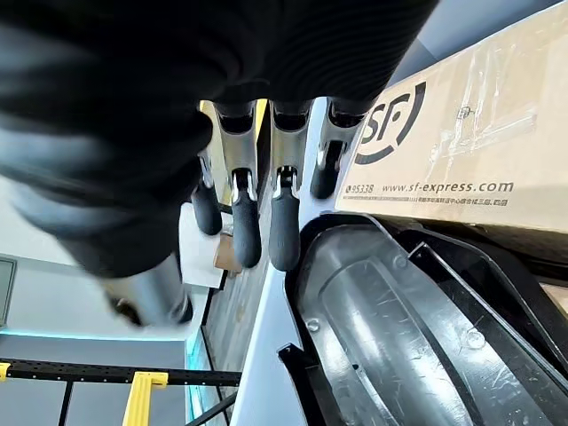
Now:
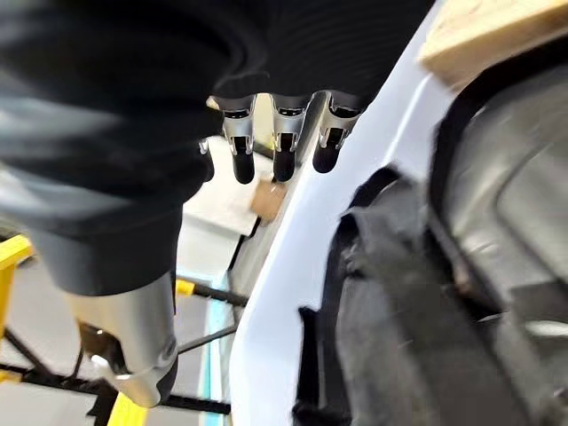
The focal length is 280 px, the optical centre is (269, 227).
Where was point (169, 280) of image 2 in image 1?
on the gripper
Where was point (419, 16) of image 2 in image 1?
on the gripper
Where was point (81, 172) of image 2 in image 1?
on the gripper
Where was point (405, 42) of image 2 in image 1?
on the gripper
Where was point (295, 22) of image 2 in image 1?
on the gripper
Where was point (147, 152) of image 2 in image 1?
on the gripper
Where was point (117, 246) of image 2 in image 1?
on the gripper
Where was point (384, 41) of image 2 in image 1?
on the gripper
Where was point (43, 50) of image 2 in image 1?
on the gripper
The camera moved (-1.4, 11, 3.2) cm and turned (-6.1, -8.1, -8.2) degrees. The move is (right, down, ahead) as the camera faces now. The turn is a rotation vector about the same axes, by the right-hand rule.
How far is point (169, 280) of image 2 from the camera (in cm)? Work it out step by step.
Match in image 1: it moves with the camera, so can't triangulate
Depth by eye ≈ 7.6 cm
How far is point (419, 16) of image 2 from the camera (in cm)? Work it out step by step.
Match in image 1: it moves with the camera, so can't triangulate
Depth by eye ≈ 6.4 cm
